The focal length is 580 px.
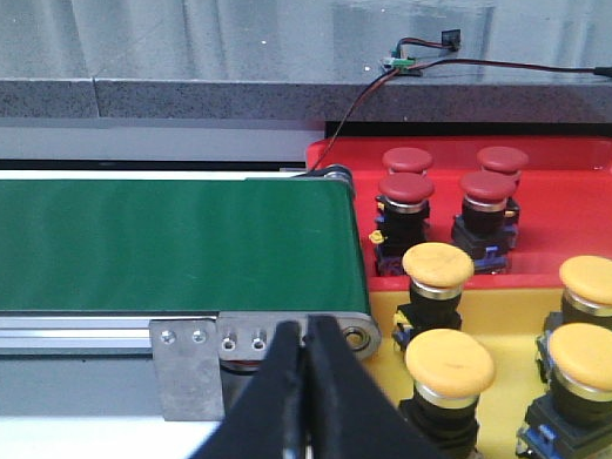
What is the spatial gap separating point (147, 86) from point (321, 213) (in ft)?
0.847

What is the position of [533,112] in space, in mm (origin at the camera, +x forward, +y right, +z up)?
(554, 218, 112)

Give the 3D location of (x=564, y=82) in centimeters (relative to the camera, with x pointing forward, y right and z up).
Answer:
(54.2, 24.2, 13.8)

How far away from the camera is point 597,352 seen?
0.261 meters

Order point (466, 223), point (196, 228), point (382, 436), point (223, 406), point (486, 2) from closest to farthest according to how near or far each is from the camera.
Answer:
1. point (382, 436)
2. point (223, 406)
3. point (196, 228)
4. point (466, 223)
5. point (486, 2)

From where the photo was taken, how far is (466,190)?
1.292 feet

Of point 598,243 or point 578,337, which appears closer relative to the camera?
point 578,337

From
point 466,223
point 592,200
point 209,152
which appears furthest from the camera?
point 209,152

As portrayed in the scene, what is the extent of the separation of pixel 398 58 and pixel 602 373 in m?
0.401

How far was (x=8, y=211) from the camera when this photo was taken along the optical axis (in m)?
0.375

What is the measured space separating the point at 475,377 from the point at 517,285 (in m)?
0.142

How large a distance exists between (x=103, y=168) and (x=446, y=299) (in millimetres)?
416

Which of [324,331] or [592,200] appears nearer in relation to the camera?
[324,331]

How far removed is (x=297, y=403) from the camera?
0.273 ft

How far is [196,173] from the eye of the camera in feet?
1.941

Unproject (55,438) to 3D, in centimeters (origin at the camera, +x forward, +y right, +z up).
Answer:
(31.2, -13.2, -11.0)

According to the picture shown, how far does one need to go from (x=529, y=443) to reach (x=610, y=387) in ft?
0.196

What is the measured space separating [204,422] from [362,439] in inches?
10.57

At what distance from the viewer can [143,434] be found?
31.4 centimetres

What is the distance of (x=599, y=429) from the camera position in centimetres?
27.0

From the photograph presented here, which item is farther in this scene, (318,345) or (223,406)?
(223,406)

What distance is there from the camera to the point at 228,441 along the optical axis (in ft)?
0.241

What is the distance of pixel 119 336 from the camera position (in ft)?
0.959
